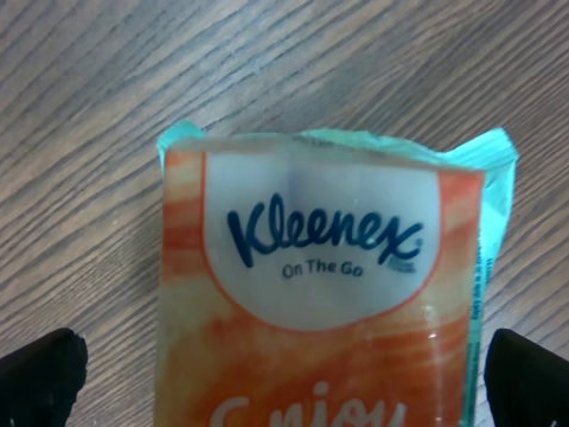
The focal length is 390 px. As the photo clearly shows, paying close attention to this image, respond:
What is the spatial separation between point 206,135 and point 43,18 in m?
0.09

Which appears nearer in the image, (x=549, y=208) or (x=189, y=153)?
(x=189, y=153)

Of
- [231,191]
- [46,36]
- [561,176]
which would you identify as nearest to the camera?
[231,191]

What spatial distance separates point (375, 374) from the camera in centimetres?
6.1

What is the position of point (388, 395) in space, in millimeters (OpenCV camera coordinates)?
(17, 29, 62)

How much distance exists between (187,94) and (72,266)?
101mm

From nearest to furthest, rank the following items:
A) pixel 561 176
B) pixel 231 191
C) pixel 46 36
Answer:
pixel 231 191 → pixel 46 36 → pixel 561 176

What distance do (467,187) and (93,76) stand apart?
0.17 meters

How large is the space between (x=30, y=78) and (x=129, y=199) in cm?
6.8

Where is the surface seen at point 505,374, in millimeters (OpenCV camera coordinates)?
(47, 34, 83)

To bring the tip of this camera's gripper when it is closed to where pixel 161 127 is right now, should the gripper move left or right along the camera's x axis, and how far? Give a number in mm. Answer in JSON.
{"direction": "left", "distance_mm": 54}

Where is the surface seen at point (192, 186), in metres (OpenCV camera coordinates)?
(-0.013, -0.004, 0.056)

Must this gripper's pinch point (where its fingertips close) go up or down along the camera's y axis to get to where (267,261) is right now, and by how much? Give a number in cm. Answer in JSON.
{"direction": "up", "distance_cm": 2.7}

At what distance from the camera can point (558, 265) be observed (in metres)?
0.20

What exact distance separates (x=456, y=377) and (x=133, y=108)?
0.540ft

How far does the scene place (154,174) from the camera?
0.589 feet

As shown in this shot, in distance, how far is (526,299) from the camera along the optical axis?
0.20 meters

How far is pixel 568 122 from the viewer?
18.4 cm

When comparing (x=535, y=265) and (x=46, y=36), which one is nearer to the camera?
(x=46, y=36)

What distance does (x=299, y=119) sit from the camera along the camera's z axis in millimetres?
178

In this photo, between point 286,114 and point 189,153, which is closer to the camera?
point 189,153

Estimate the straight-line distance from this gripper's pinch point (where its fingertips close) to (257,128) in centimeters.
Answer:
11.1

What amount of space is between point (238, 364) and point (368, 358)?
0.02 meters

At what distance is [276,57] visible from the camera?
17.2cm

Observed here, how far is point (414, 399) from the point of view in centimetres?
6.2

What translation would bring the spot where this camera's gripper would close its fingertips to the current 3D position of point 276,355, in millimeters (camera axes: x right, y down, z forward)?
(2, -12, -36)

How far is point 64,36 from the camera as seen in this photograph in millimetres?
166
